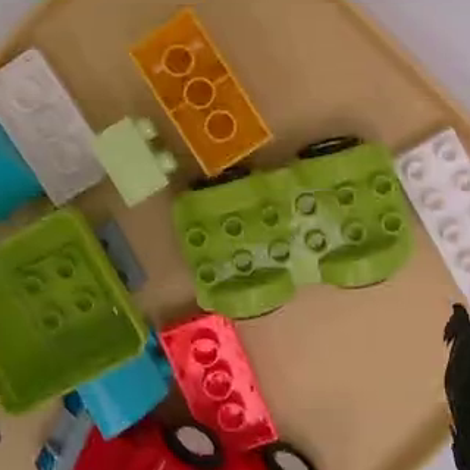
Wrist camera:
[request] Which of the green car at (322, 218) or the orange brick at (194, 85) would a wiper moving downward from the image's top border reach sooner? Format: JSON
[reply] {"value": "the orange brick"}
[request] I want to add a text label beside the green car at (322, 218) on its side facing the gripper. Should it go to the right or left of the green car at (322, 218)? Format: JSON
[reply] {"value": "left"}
[request] To guide a person at the camera from the small pale green brick at (140, 169) to the green car at (322, 218), do I say go right or left? Format: JSON
[reply] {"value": "right"}
